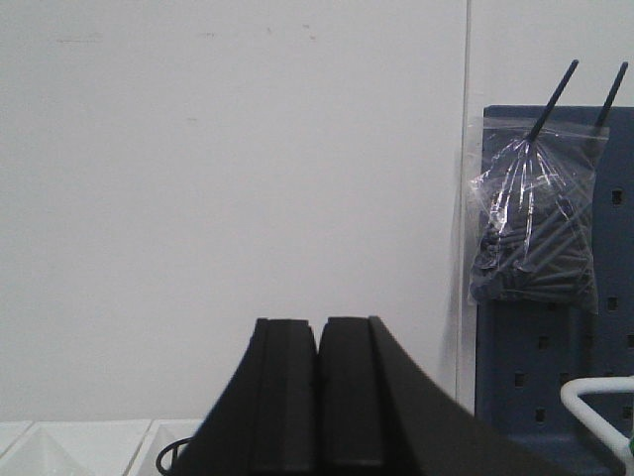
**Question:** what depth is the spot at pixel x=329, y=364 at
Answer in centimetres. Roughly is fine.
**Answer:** 9 cm.

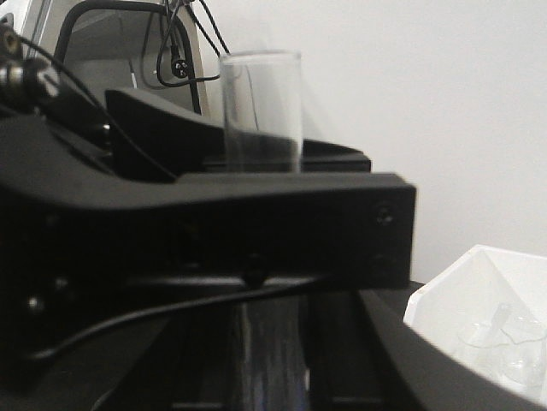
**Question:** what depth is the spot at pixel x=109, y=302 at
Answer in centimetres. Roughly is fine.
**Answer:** 7 cm.

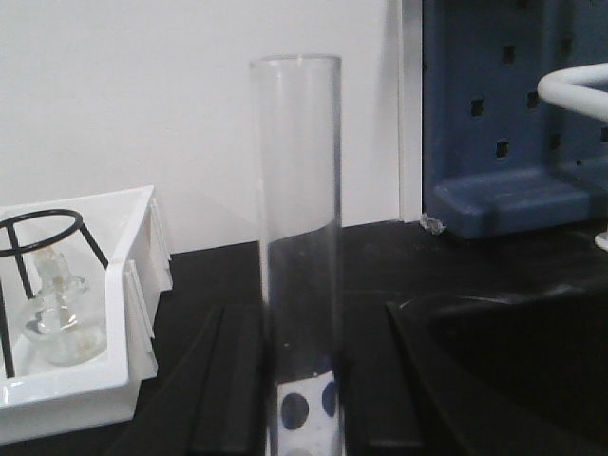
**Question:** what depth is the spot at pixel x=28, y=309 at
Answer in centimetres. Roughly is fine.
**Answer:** 37 cm.

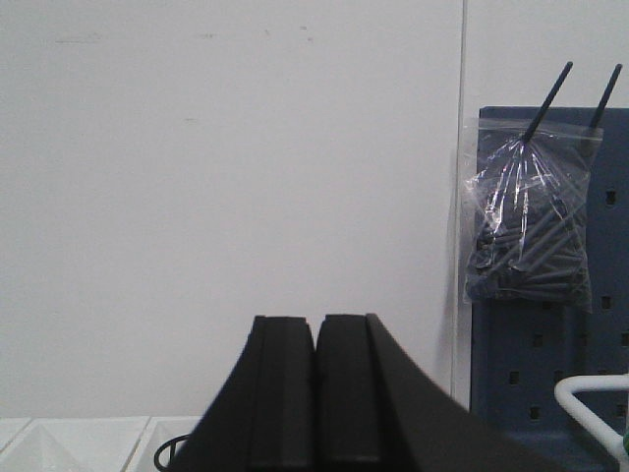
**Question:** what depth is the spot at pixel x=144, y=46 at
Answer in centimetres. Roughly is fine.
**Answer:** 71 cm.

